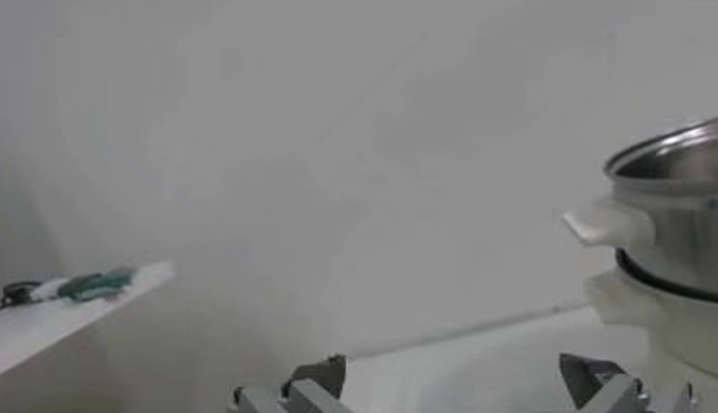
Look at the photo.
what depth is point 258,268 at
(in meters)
0.778 m

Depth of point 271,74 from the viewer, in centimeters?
72.0 cm

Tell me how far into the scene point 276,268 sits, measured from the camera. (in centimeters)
77.2 cm

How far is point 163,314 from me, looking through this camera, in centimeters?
82.4 cm

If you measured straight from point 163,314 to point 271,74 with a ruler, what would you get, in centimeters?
38.7 cm

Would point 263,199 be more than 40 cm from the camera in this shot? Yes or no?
yes

